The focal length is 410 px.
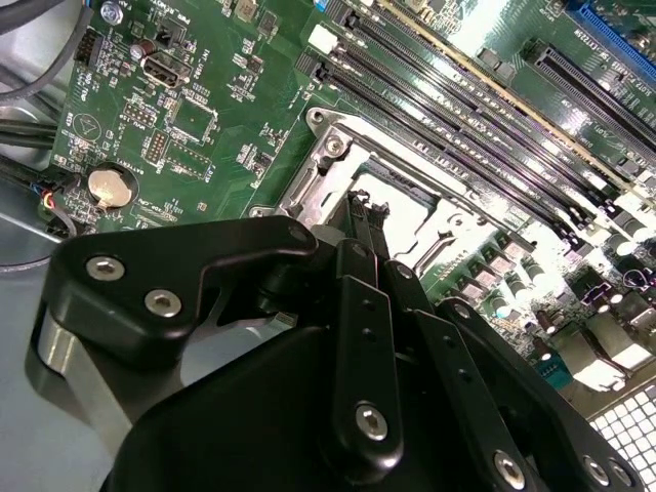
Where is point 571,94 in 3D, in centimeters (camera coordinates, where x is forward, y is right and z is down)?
(15.9, 9.7, -5.9)

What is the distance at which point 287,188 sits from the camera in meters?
0.188

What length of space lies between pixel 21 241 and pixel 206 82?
0.392 feet

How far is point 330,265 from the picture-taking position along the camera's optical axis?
11.6cm

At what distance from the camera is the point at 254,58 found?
161 mm

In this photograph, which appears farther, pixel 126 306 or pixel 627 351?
pixel 627 351

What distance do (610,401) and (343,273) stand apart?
0.202 meters

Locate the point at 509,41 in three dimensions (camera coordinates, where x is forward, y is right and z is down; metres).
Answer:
(0.156, 0.071, -0.078)

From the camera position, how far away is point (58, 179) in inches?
7.15

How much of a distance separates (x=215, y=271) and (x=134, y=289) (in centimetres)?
1.9

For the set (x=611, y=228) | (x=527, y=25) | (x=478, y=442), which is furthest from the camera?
(x=611, y=228)

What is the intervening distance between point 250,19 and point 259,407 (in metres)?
0.143

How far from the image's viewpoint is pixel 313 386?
75 mm

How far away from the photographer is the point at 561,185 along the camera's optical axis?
184 millimetres

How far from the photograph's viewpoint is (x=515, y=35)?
0.155 m

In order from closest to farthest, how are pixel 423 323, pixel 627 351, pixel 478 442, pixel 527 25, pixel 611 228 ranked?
pixel 478 442, pixel 423 323, pixel 527 25, pixel 611 228, pixel 627 351

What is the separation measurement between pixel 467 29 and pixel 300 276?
0.118m

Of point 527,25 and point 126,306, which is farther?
point 527,25

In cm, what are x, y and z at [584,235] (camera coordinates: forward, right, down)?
(18.4, 11.8, -0.4)

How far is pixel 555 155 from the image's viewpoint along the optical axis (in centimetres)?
17.6

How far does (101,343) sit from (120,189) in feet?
0.452

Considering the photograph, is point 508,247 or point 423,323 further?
point 508,247

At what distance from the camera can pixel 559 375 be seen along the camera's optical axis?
0.242 metres
